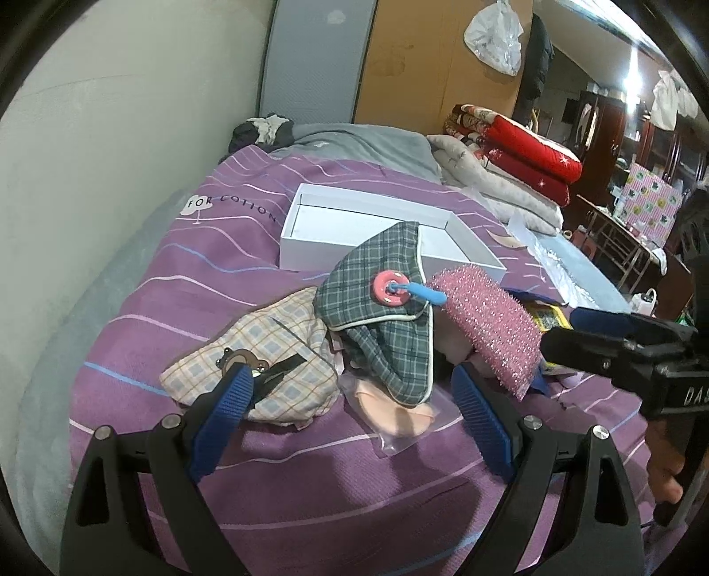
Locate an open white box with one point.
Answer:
[380,222]

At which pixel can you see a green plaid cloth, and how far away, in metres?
(380,310), 0.163 metres

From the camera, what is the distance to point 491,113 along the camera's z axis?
673 millimetres

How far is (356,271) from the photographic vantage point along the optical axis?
0.179m

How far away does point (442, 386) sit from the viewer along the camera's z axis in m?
0.183

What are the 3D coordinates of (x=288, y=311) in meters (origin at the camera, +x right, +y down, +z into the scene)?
(-0.040, 0.012, 0.173)

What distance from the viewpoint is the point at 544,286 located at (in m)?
0.362

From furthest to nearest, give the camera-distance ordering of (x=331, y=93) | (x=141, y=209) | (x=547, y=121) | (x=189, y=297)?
(x=547, y=121) → (x=331, y=93) → (x=141, y=209) → (x=189, y=297)

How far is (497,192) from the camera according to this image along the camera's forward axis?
2.644 ft

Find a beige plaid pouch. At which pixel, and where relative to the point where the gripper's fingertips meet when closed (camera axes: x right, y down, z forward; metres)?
(299, 387), offset (-0.026, 0.015, 0.004)

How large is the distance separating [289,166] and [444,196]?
316 mm

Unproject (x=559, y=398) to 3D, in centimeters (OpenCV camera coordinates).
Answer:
(21.5, 10.9, 20.2)

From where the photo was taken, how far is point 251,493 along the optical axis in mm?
105

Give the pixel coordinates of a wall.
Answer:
(111,133)

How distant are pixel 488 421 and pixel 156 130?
615 millimetres

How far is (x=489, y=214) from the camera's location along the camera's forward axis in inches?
19.91

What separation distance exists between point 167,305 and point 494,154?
3.117 ft

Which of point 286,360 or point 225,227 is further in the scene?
point 225,227

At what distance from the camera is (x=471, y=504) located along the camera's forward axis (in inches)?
3.98

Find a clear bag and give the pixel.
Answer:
[398, 412]

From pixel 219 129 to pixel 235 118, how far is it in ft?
0.518

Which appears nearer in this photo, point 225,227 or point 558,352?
point 558,352
